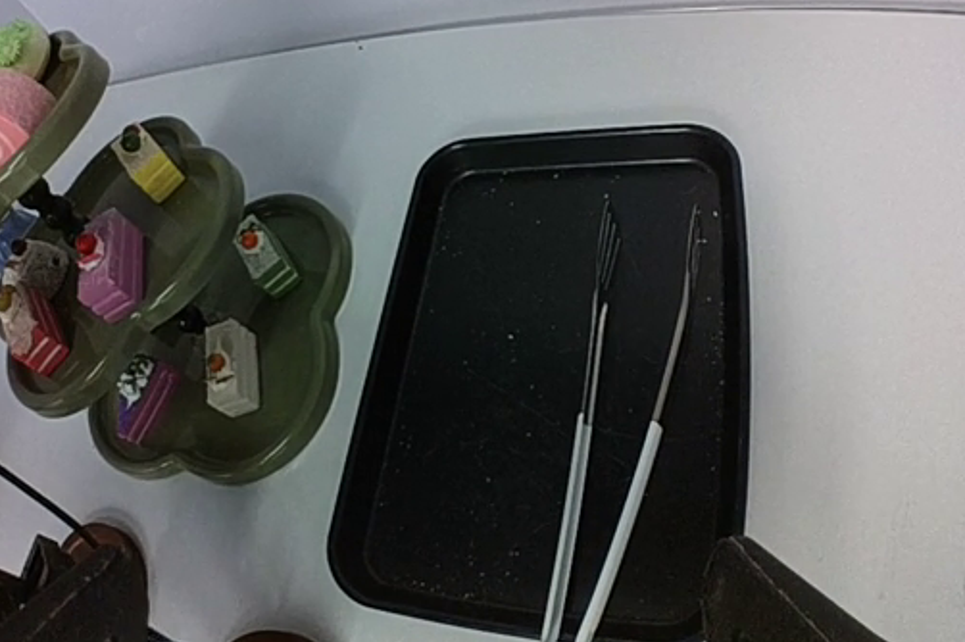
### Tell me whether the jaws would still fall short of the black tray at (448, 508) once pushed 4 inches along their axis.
Yes

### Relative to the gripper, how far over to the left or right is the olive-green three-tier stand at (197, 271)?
5.1 inches to the left to line up with the olive-green three-tier stand.

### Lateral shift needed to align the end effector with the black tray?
Roughly 0.6 inches to the right.

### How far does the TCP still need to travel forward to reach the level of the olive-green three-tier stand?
10.4 inches more.

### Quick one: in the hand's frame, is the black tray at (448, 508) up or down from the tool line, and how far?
The up/down move of the end effector in its own frame that lines it up with the black tray at (448, 508) is 8.9 inches down.

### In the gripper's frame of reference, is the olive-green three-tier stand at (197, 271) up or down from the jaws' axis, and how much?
The up/down move of the end effector in its own frame that lines it up with the olive-green three-tier stand at (197, 271) is 3.3 inches down.

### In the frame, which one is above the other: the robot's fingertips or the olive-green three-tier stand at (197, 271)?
In the frame, the olive-green three-tier stand at (197, 271) is above the robot's fingertips.

